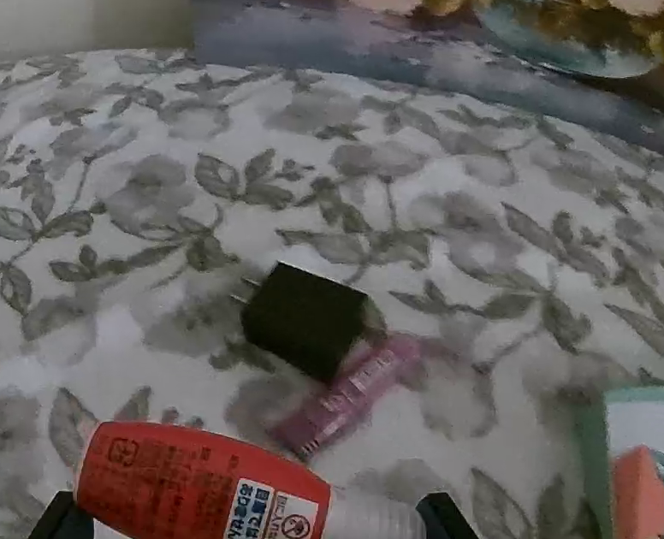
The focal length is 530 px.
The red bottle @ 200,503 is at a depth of 9 cm.
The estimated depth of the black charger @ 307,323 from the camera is 24 cm.
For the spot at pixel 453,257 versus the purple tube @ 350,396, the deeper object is the spot at pixel 453,257.
